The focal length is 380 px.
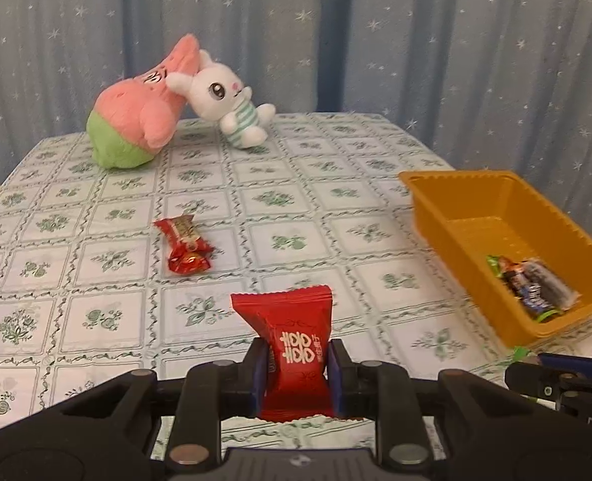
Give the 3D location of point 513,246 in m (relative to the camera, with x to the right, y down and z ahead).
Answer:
(0.306, 0.006, 0.466)

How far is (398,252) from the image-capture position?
0.438 meters

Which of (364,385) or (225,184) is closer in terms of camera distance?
(364,385)

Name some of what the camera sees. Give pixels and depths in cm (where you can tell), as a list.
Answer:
- green-patterned tablecloth (309, 199): 51.2 cm
- red pillow-shaped snack packet (292, 339): 13.8 cm
- pink-and-green plush toy (133, 113): 50.4 cm
- white rabbit plush (229, 99): 58.3 cm
- tray (440, 199)

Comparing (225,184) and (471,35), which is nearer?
(225,184)

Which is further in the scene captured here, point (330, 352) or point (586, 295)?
point (586, 295)

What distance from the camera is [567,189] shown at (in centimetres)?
105.5

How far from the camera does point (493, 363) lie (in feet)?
1.013

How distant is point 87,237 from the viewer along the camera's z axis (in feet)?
1.370

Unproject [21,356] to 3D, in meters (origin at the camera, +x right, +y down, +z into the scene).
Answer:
(-0.260, 0.106, 0.273)

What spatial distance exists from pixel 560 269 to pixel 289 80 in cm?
66.6

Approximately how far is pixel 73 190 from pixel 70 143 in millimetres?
233

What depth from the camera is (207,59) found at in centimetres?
60.2

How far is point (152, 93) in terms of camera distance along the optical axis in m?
0.530

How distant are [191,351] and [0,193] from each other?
49.0 centimetres

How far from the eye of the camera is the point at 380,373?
0.096 metres

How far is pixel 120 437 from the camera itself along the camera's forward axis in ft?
0.196

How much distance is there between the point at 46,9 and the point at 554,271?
1211mm
